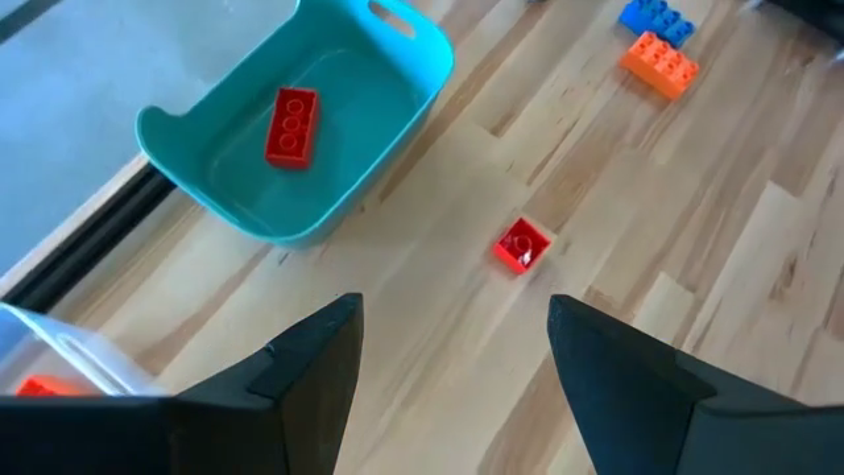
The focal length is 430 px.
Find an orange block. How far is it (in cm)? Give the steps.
Position in the image: (654, 61)
Edge pixels: (633, 46), (688, 84)
Size in pixels = √((688 - 633)² + (84 - 46)²) = 67 px
True size ≈ 6.1 cm
Distance = focal length × true size / size in pixels = 430 × 6.1 / 67 = 39.1 cm
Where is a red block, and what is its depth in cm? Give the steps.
Position in the image: (292, 133)
Edge pixels: (286, 166), (299, 88)
Size in pixels = √((299 - 286)² + (166 - 88)²) = 79 px
True size ≈ 6.7 cm
Distance = focal length × true size / size in pixels = 430 × 6.7 / 79 = 36.5 cm
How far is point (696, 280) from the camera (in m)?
0.358
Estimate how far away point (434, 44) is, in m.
0.320
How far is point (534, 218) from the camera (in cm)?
36.1
